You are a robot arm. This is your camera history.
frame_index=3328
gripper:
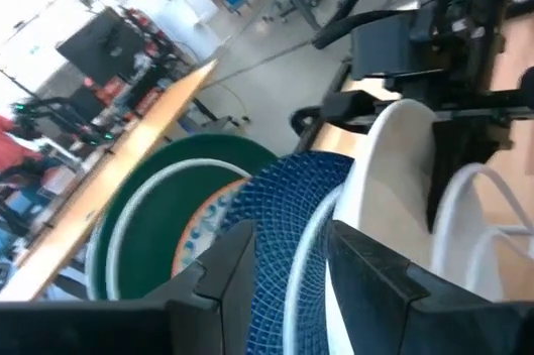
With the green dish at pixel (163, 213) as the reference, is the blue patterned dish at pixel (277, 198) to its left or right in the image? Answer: right
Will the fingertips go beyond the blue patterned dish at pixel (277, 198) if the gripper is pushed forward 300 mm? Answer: yep
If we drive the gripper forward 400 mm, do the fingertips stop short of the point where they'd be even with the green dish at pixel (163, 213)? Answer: nope
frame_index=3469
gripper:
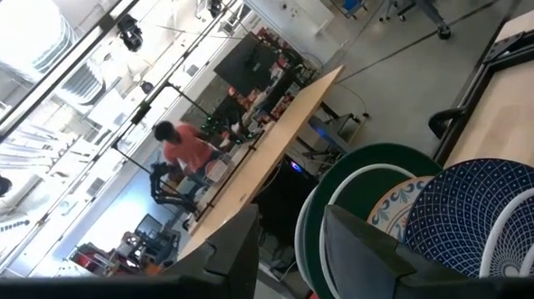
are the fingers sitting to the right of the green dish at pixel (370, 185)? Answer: nope
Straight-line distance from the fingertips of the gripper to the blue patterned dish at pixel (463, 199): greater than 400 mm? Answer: nope
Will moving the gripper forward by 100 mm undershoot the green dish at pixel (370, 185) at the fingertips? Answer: yep
